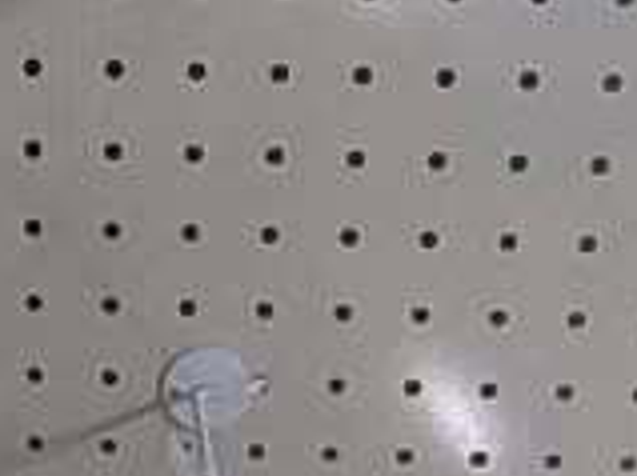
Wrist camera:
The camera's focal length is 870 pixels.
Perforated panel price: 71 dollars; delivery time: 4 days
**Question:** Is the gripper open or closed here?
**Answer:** can't tell, no jaws are clearly visible

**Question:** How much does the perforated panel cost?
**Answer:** 71 dollars

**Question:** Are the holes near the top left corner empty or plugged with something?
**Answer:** They look empty, showing only as dark openings.

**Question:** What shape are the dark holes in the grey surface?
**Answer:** round

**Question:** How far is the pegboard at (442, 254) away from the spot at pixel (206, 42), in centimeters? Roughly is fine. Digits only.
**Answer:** 12

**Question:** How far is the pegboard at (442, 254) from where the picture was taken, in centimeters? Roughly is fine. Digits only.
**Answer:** 33

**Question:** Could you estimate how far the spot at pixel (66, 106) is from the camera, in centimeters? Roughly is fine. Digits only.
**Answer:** 30

